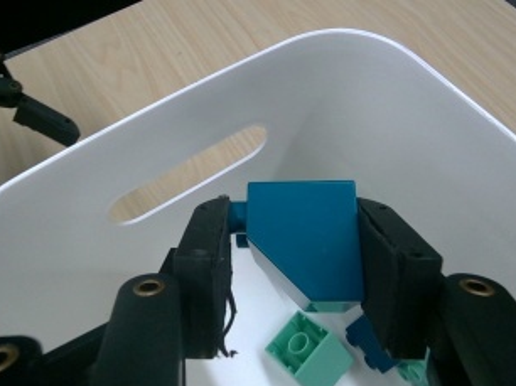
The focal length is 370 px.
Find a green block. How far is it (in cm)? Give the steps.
Position in the image: (306, 348)
Edges: (284, 327), (337, 380)
Size in the image = √((337 − 284)² + (380 − 327)²) = 75 px
Actual size ≈ 4.1 cm
Depth = focal length × actual size ÷ size in the image = 370 × 4.1 ÷ 75 = 20.2 cm
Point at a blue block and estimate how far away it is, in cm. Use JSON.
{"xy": [361, 332], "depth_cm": 21.4}
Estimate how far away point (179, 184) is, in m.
0.285
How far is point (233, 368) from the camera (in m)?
0.224
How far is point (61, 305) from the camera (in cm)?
16.1
